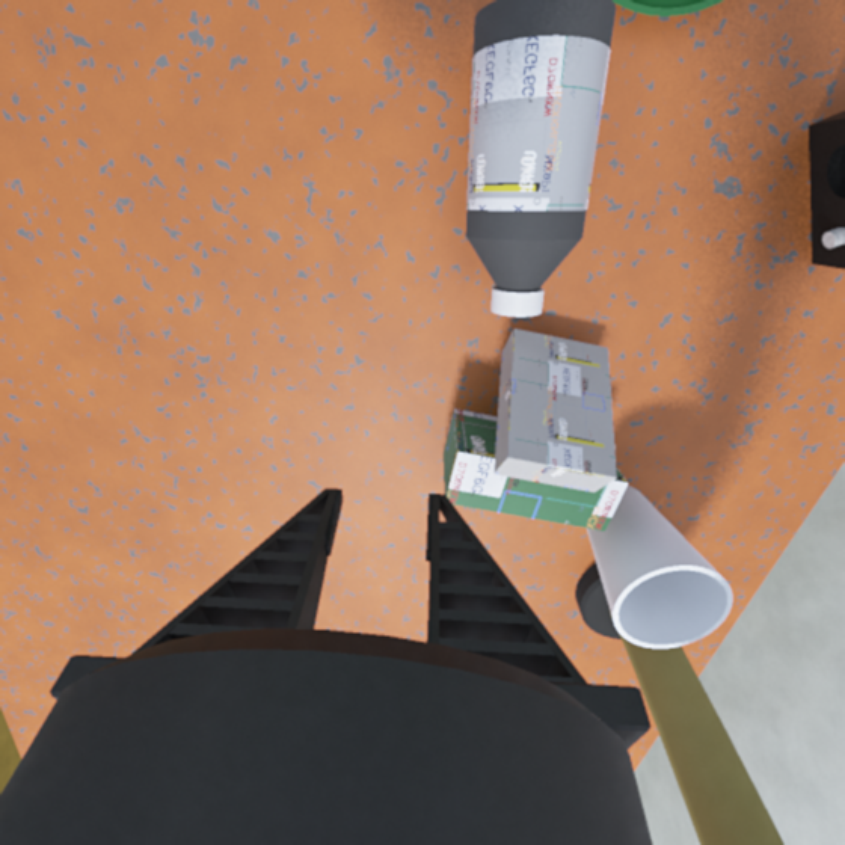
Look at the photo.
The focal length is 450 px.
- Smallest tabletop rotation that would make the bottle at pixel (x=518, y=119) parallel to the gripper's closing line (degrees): 88
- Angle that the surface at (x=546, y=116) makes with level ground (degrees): 0
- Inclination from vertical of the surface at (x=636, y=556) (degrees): 6
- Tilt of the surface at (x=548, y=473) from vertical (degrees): 54
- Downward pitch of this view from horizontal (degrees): 64
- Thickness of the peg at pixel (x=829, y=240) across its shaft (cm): 0.9
